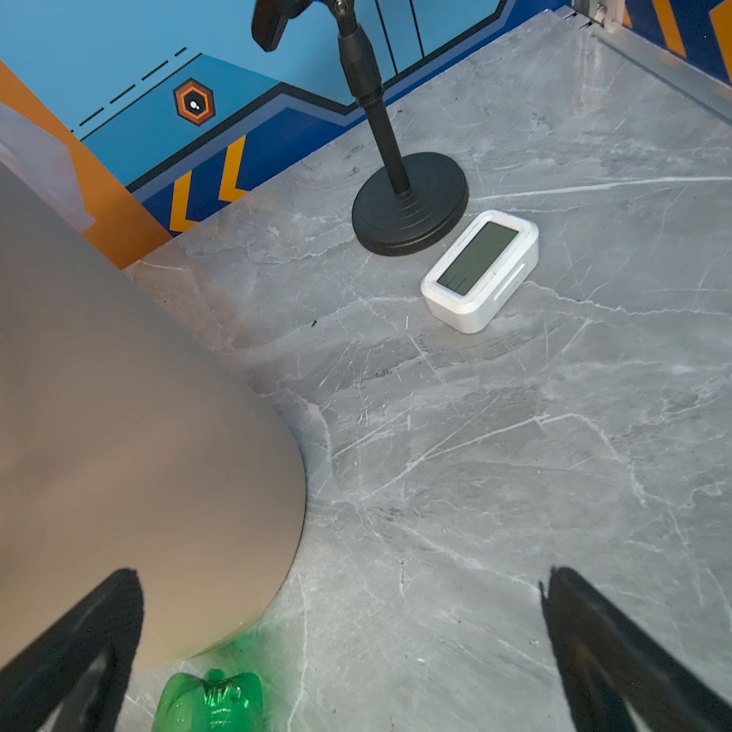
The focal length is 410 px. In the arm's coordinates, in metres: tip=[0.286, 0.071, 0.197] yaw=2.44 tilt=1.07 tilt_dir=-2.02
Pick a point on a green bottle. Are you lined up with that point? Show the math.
Green bottle: at (215, 703)
Spot straight below the gripper: (472, 609)
Gap right in the image ≈ -0.143 m
Gap up in the image ≈ -0.042 m
Image right, in the arm's axes = (cos(yaw), sin(yaw)) = (cos(2.44), sin(2.44)) = (-0.764, 0.645)
Image up, in the arm's axes = (-sin(yaw), cos(yaw)) = (-0.645, -0.764)
Move = gap right × image right + gap up × image up = -0.143 × (-0.764, 0.645) + (-0.042) × (-0.645, -0.764) = (0.136, -0.060) m
Target = tip + move = (0.286, 0.071) + (0.136, -0.060) = (0.422, 0.011) m
Length of the move = √(0.136² + (-0.060)²) = 0.149 m
Lined up (within 0.02 m)? 0.149 ≥ 0.02, so no
